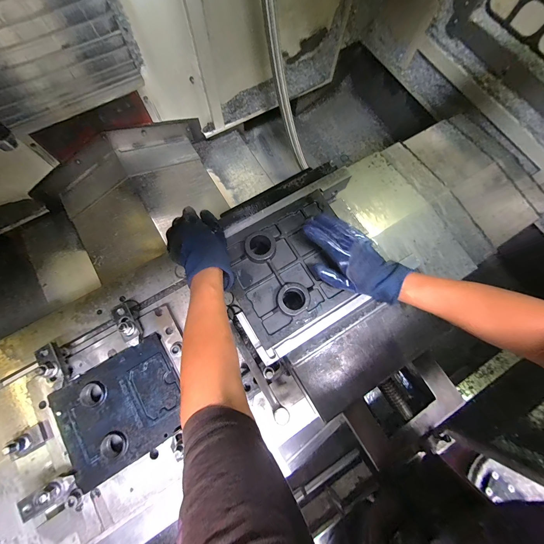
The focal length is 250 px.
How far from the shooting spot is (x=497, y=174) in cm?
84.5

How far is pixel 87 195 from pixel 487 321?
130.4 centimetres

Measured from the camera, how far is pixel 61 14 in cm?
56.1

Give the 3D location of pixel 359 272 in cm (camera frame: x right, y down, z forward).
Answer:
(14.3, 0.1, 41.0)

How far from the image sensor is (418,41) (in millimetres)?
947

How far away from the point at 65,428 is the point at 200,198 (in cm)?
81.2

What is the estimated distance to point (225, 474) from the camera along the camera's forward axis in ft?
0.656

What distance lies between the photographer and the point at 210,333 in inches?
12.07

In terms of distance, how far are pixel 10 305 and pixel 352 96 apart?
1.885 metres

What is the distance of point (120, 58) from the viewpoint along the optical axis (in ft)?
2.213

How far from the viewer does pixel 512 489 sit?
797 millimetres

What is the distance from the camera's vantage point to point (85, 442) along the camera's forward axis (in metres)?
0.519

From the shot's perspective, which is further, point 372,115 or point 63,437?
point 372,115

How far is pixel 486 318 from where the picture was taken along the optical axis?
32.2 cm

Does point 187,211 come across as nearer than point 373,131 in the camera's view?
Yes

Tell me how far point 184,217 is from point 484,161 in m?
0.998

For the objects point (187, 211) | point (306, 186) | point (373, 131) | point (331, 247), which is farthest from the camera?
point (373, 131)

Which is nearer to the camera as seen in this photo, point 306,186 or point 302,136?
point 306,186

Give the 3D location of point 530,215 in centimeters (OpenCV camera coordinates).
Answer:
(94.3, -20.5, 92.0)

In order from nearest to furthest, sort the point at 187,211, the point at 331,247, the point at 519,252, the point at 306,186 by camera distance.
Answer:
the point at 331,247 < the point at 187,211 < the point at 306,186 < the point at 519,252

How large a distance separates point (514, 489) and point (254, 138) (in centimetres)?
171.6

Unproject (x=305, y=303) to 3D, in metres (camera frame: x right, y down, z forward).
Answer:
(0.057, 0.054, 0.429)

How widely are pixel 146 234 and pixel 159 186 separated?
21.0 cm
